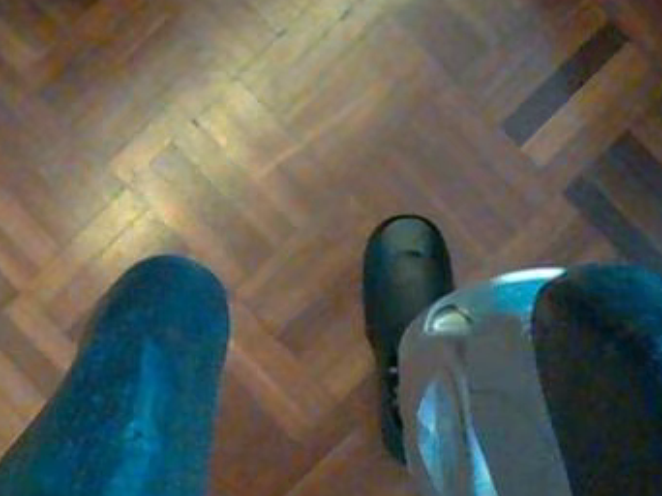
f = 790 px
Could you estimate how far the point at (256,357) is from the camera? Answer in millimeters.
It's 633 mm away.
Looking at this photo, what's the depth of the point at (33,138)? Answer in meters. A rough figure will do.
Approximately 0.64 m.
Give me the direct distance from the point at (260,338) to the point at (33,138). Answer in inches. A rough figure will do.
About 10 in, straight-line.
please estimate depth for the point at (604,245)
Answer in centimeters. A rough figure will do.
The depth is 64 cm.
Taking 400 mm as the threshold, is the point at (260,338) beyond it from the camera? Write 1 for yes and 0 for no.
1
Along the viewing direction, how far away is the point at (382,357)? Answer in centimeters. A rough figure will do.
62 cm from the camera.
